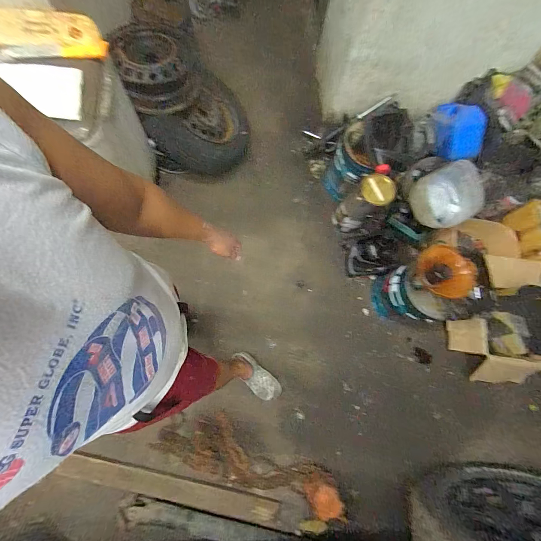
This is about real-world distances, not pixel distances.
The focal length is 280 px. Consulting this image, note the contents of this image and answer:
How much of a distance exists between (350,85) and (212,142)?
819 millimetres

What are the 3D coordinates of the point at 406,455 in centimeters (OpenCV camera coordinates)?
(65.3, 89.0, 133.7)

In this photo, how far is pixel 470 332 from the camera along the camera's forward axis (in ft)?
4.70

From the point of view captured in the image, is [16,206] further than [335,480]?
No

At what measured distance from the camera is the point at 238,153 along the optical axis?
1549mm

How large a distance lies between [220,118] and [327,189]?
68.0 centimetres

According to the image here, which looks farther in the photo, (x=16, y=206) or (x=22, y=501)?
(x=22, y=501)

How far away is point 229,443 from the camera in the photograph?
4.368 ft

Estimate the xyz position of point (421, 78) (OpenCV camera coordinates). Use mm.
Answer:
(792, -1006, 1460)

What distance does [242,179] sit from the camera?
1.68 m

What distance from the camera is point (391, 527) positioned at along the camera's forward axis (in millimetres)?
1225

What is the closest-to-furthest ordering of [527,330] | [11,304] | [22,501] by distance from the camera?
[11,304], [22,501], [527,330]

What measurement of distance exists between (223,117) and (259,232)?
620 millimetres

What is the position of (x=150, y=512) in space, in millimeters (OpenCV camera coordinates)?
(-494, 994, 1145)

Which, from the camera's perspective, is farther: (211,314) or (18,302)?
(211,314)

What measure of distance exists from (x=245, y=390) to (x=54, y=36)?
5.027 feet

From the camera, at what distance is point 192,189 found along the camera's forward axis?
5.223ft

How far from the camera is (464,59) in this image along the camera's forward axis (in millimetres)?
1362

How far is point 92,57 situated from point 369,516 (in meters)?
2.05

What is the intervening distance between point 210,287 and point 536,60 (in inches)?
75.33

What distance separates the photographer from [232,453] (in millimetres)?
1318

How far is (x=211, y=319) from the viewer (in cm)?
144.8

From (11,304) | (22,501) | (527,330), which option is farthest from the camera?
(527,330)
